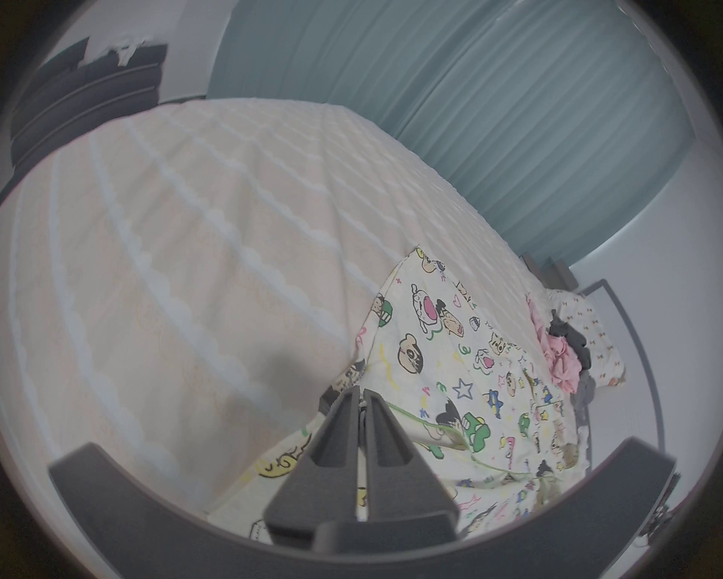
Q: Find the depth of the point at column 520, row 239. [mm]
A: Roughly 1189 millimetres from the viewpoint.
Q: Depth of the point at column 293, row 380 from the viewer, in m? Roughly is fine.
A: Maybe 0.13 metres.
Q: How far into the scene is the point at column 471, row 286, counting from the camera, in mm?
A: Somewhere near 361 millimetres.
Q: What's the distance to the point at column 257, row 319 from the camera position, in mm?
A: Approximately 136 millimetres.
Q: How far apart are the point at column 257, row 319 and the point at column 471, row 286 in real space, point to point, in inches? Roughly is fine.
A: I'd say 15 inches.
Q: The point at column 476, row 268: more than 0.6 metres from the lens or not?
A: no
